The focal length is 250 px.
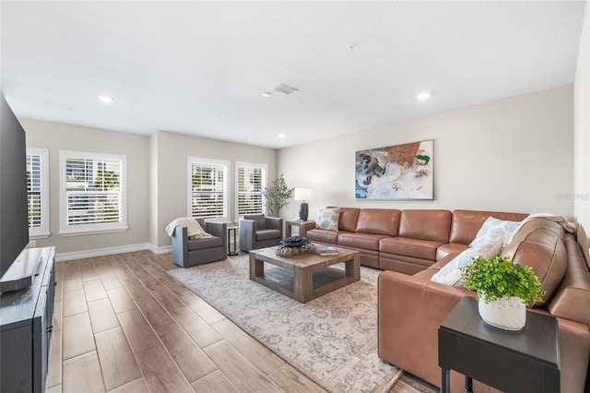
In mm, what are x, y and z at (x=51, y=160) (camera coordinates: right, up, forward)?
(-4369, 636, 4465)

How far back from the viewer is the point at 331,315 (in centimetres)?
254

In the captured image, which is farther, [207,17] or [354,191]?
[354,191]

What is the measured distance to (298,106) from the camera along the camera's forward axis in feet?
12.4

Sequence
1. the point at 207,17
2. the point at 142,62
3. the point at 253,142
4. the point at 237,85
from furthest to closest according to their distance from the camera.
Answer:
the point at 253,142 → the point at 237,85 → the point at 142,62 → the point at 207,17

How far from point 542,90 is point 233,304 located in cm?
473

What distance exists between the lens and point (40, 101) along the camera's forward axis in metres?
3.48

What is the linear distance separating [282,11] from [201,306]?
289cm

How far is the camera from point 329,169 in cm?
586

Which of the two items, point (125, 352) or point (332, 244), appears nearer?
point (125, 352)

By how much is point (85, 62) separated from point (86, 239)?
377cm

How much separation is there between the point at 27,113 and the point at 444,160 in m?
6.77

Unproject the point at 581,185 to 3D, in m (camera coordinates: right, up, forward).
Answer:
(2.57, 0.10, 2.24)

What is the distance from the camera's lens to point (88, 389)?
1604 millimetres

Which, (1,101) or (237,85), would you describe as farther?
(237,85)

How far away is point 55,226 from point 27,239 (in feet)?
10.2

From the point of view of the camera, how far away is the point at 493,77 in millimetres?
2881

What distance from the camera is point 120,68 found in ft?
8.51

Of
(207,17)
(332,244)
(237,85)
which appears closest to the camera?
(207,17)

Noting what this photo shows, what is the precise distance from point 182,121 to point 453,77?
416cm

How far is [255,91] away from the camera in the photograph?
3.22 m

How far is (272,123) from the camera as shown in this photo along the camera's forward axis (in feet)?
15.2

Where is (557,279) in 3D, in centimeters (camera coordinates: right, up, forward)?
(134, -43, 128)
